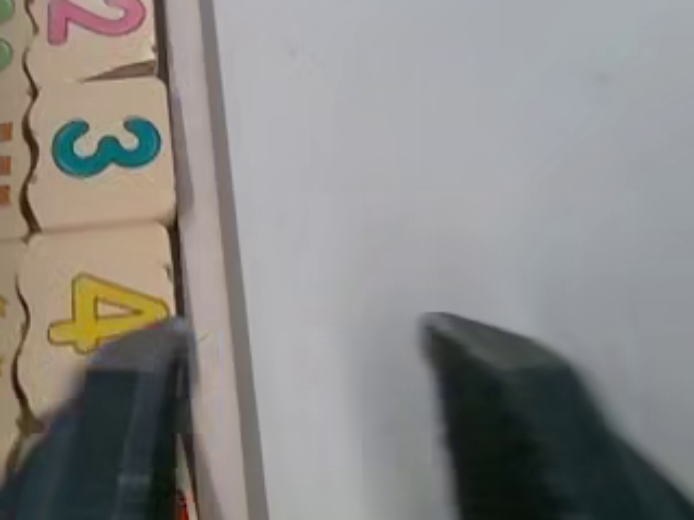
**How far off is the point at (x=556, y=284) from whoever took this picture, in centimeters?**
15.7 cm

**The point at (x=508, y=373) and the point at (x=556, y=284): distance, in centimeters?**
7.8 cm

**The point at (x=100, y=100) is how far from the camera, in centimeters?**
16.7 cm

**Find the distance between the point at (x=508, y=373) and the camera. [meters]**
0.083 m

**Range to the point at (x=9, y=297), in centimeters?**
14.3 cm

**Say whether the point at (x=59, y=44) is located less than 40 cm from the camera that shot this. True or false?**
true

